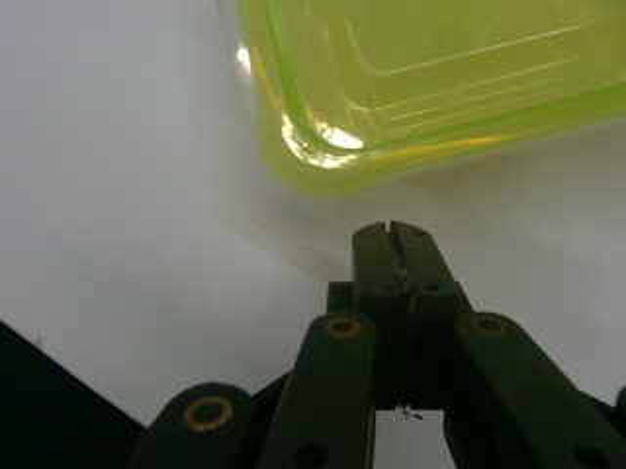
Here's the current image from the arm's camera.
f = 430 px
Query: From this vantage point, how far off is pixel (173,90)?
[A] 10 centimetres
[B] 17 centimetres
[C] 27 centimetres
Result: [B] 17 centimetres
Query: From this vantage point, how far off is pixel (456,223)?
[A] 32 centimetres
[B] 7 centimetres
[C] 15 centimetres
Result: [C] 15 centimetres
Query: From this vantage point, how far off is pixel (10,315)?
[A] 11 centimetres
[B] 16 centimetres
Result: [B] 16 centimetres
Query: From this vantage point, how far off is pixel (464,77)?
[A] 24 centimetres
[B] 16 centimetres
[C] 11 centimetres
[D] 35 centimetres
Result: [B] 16 centimetres
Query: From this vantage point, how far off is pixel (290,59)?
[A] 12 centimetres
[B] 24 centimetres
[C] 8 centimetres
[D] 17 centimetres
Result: [D] 17 centimetres
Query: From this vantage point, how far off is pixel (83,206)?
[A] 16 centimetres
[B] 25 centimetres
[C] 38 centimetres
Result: [A] 16 centimetres
